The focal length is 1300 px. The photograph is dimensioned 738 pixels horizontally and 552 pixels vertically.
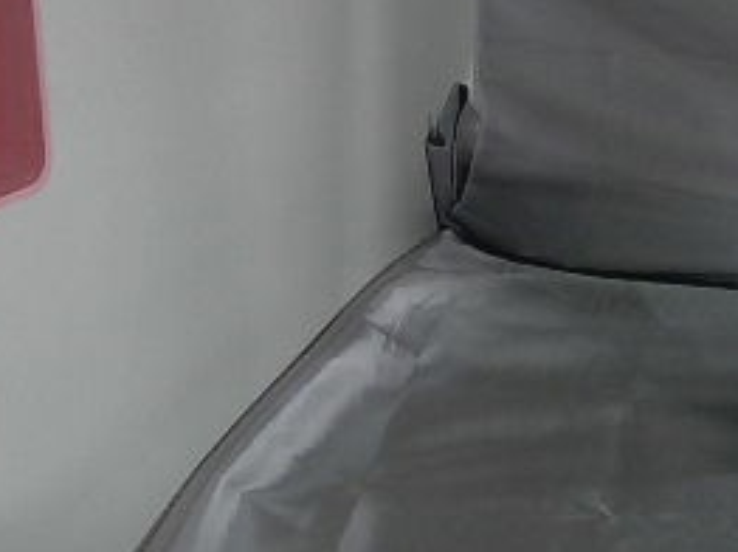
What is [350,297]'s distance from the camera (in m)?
1.19

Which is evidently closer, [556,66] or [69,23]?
[69,23]

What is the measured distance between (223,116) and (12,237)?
0.26 meters

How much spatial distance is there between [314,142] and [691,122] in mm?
579

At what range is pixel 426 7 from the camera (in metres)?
1.34

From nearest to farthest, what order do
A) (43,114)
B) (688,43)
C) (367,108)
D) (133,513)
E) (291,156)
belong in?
1. (43,114)
2. (133,513)
3. (291,156)
4. (367,108)
5. (688,43)

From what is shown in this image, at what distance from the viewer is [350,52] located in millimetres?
1125

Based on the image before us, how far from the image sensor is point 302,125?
1.03 m

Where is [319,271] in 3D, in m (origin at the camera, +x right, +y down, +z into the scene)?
(-0.042, -0.003, 1.104)

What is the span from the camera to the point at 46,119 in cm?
49.2

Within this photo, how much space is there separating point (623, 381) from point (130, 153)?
1.865 ft

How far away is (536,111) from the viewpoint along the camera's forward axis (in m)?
1.53

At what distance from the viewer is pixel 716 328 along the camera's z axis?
130.8 cm

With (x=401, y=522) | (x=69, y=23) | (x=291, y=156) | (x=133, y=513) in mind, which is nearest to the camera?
(x=69, y=23)

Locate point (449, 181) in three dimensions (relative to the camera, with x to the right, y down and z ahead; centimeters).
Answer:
(8.9, -10.4, 145.0)

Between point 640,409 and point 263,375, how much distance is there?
0.34 m

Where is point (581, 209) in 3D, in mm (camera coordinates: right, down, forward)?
(243, -75, 1501)

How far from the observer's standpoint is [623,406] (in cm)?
111.7

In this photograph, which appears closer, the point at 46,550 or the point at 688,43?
the point at 46,550

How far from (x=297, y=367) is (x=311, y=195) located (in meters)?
0.14

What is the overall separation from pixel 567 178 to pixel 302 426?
63.9cm

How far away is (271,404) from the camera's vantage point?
1.00 metres

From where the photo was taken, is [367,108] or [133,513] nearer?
[133,513]
